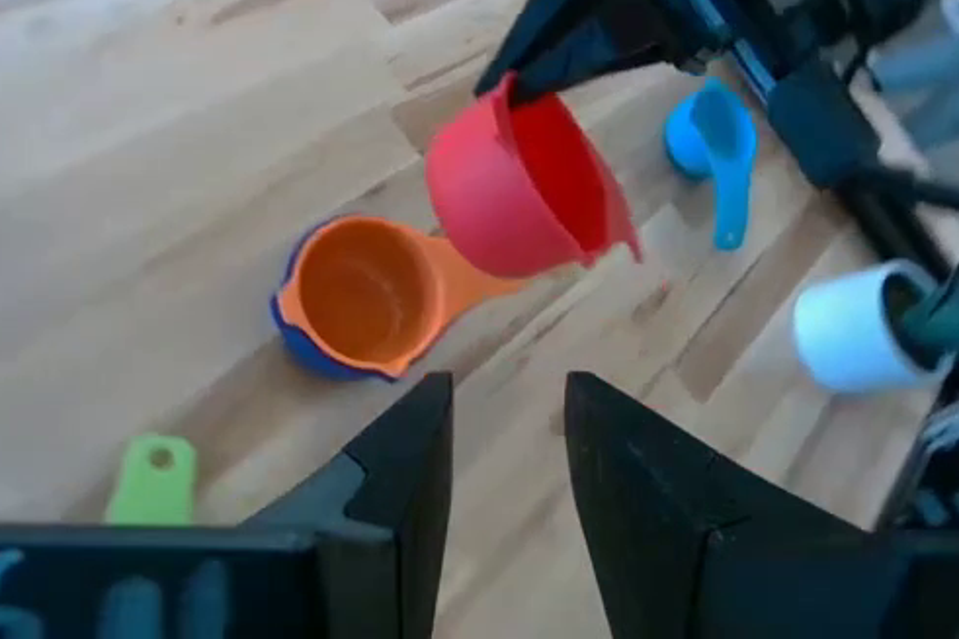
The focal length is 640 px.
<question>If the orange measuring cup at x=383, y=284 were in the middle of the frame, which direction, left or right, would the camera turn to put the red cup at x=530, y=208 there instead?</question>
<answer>right</answer>
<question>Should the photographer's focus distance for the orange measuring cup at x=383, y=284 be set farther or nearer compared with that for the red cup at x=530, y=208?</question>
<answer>farther</answer>
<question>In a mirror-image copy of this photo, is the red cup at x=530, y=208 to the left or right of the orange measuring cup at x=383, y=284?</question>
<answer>left</answer>
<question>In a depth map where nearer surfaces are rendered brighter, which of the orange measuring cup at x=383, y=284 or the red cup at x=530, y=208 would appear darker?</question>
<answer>the orange measuring cup</answer>
